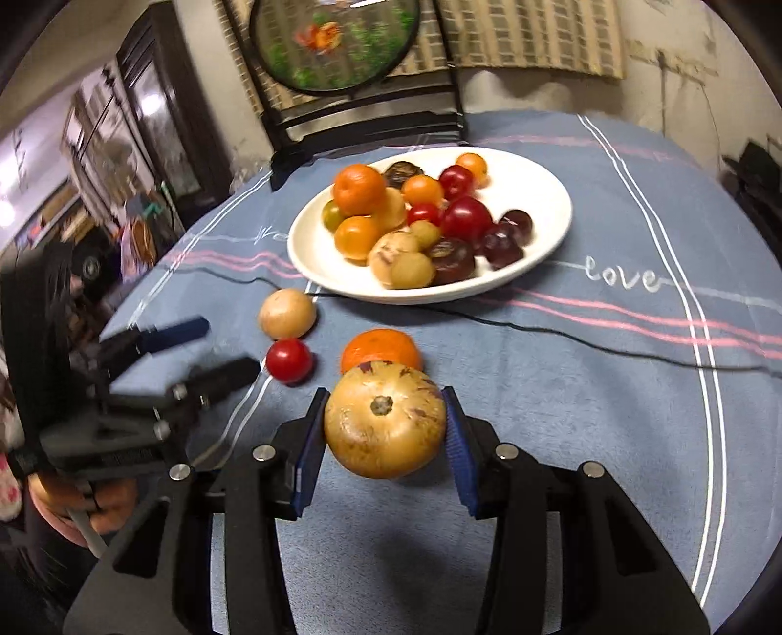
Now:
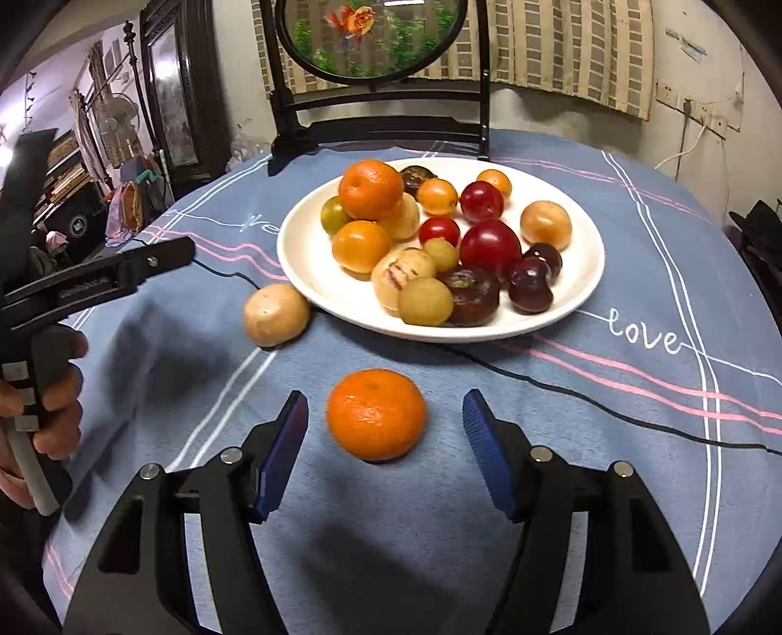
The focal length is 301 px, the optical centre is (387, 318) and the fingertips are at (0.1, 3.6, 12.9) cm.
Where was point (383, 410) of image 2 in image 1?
[382, 355]
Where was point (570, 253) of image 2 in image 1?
[540, 214]
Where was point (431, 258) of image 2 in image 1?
[415, 237]
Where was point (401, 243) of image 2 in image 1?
[393, 230]
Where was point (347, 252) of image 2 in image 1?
[347, 244]
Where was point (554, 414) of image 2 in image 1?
[536, 351]
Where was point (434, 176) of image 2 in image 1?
[417, 167]
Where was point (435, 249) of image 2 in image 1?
[419, 230]
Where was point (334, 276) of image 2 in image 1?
[339, 267]
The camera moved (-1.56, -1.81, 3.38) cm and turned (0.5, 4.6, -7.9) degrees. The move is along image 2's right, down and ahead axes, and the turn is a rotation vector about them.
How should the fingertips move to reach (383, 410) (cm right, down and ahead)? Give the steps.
In image 1: (382, 355)
Lens distortion: small
Without the rotation = (382, 355) rotated by (-0.5, -4.6, 7.9) degrees = (353, 355)
Parallax in y = 355 - 410 = -55 px
Pixels from centre = 355 - 318 = 37 px
Depth = (focal length * move down - pixels from centre * move ahead) / parallax = (301 * (-1.81) - 37 * 3.38) / (-55) = (-544.81 - 125.06) / (-55) = -669.87 / (-55) = 12.2 cm
Right of the camera = (x - centre x) * depth / focal length = (383 - 387) * 12.2 / 301 = -0.2 cm
Down from the camera = (y - centre y) * depth / focal length = (410 - 318) * 12.2 / 301 = 3.7 cm
From the fingertips = (right, down, depth) - fingertips = (-0.2, 3.7, 12.2) - (0.1, 3.6, 12.9) = (-0.3, 0.1, -0.7) cm
If I closed now, would that point be between the fingertips? yes
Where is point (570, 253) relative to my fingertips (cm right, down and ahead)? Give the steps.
In image 1: (540, 214)
Lens distortion: large, but it mostly cancels out here
Without the rotation = (540, 214) rotated by (-0.5, -4.6, 7.9) degrees = (522, 240)
Parallax in x = 522 - 570 = -48 px
Pixels from centre = 522 - 387 = 135 px
Depth = (focal length * move right - pixels from centre * move ahead) / parallax = (301 * (-1.56) - 135 * 3.38) / (-48) = (-469.56 - 456.3) / (-48) = -925.86 / (-48) = 19.3 cm
Right of the camera ≈ 13.8 cm
Down from the camera ≈ -5.0 cm
From the fingertips = (right, down, depth) - fingertips = (13.8, -5.0, 19.3) - (0.1, 3.6, 12.9) = (13.7, -8.6, 6.4) cm
If I closed now, would that point be between the fingertips? no
